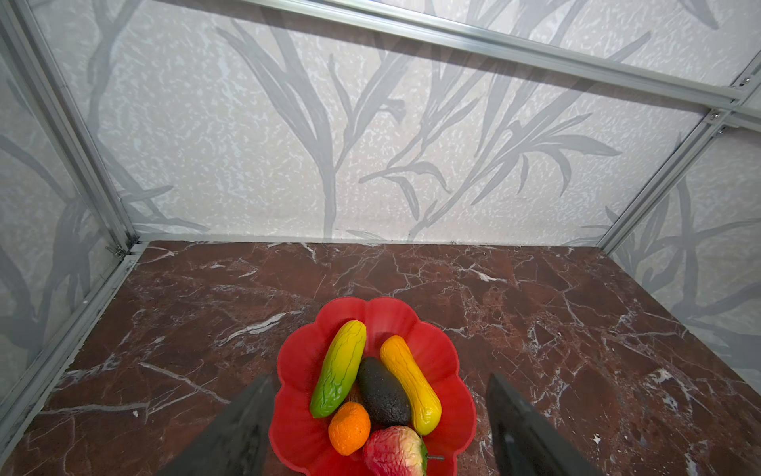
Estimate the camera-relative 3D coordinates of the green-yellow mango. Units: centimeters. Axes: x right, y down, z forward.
(-5.0, 15.8, 34.5)
